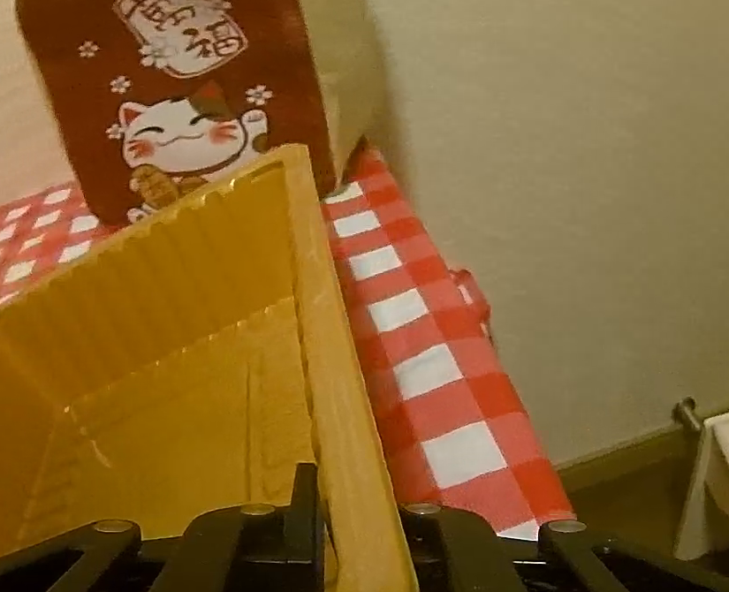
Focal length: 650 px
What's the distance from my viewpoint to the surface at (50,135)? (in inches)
25.6

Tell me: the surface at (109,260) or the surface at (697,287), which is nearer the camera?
surface at (109,260)

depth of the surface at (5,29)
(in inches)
23.1

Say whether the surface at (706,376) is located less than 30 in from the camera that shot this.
No

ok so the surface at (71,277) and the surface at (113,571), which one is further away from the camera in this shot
surface at (71,277)

